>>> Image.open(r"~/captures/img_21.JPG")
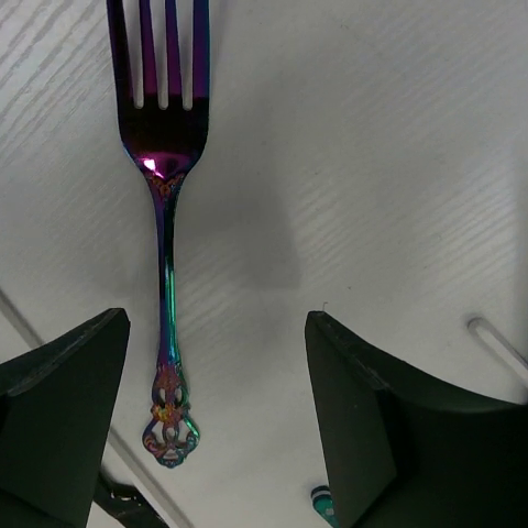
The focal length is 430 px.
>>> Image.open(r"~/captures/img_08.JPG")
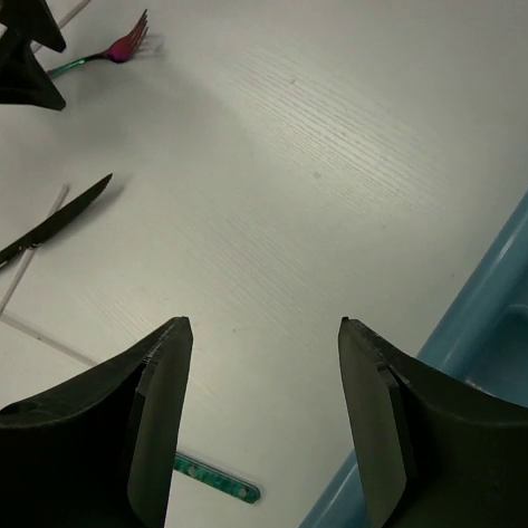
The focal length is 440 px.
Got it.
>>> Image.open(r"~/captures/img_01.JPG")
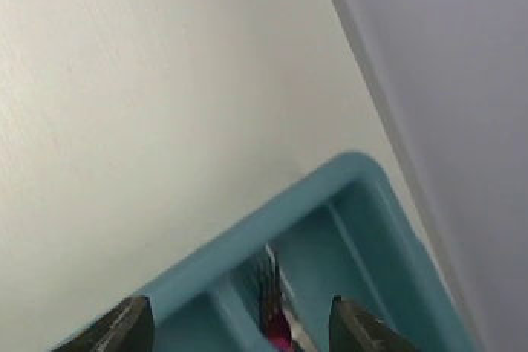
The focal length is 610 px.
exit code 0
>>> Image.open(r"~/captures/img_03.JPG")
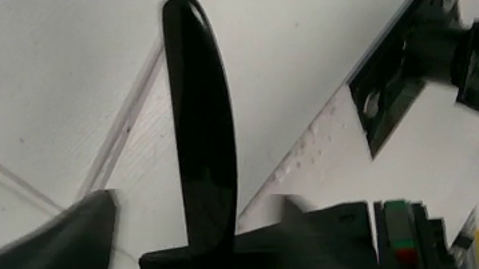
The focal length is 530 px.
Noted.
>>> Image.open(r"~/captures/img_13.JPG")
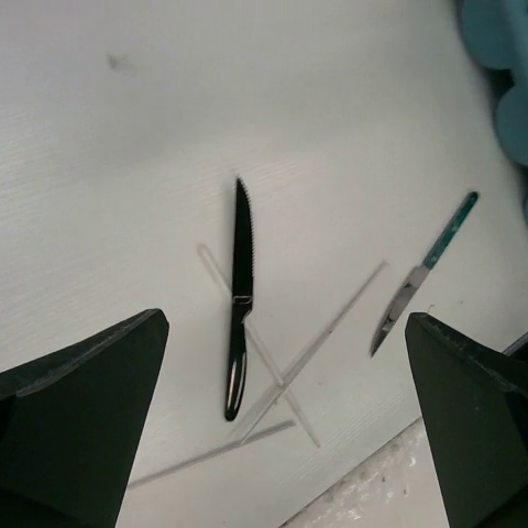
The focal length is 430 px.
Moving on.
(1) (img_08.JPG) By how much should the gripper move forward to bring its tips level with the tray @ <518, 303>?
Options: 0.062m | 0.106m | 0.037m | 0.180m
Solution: 0.062m
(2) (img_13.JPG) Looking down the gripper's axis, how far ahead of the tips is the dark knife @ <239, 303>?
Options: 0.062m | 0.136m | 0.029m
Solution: 0.136m
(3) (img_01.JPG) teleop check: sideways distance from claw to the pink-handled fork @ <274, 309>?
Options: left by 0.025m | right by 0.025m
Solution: right by 0.025m
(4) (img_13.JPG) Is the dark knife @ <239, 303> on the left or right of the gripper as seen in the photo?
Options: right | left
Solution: left
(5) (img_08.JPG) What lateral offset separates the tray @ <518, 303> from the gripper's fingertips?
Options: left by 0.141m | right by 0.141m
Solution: right by 0.141m
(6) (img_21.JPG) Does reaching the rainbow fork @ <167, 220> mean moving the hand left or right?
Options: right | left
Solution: left
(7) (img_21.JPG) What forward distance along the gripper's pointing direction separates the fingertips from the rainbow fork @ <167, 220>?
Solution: 0.020m
